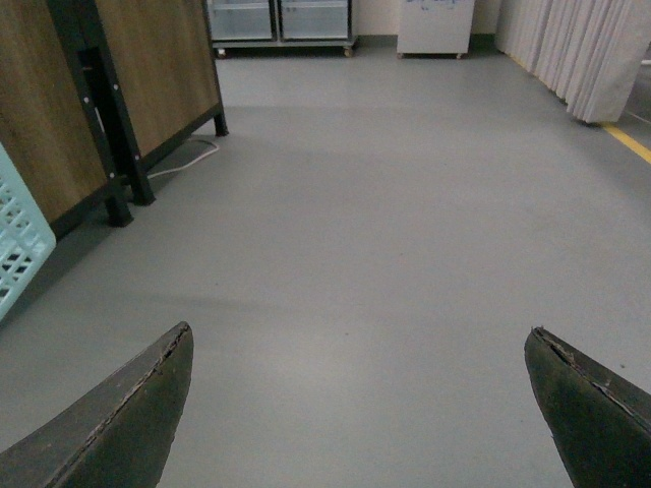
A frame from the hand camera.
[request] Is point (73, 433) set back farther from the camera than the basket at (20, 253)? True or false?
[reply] false
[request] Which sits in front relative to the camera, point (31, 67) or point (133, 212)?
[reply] point (31, 67)
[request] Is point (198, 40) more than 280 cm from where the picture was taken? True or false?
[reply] false
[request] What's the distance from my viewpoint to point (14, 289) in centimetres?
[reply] about 46.5 cm
